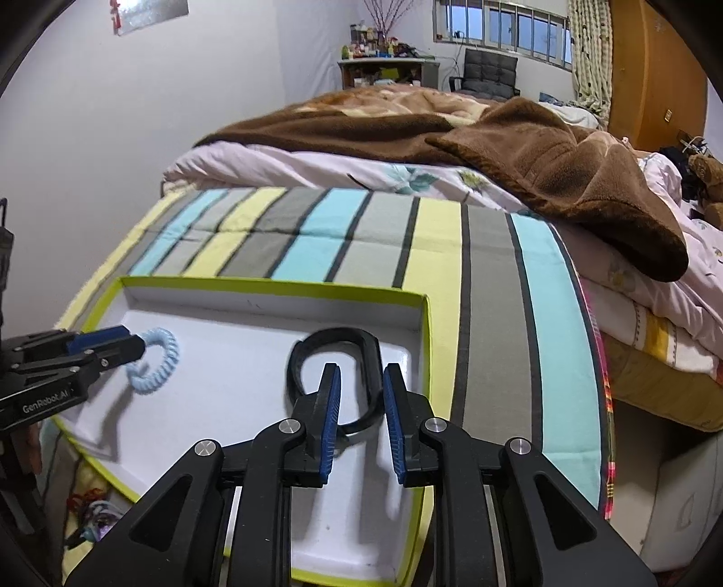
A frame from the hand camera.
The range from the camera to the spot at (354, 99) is 30.3in.
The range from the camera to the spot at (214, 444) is 2.5in.
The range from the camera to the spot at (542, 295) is 7.3in.
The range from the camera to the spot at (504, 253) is 8.7in.
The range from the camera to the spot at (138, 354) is 5.9in.
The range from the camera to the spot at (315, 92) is 64.2in.
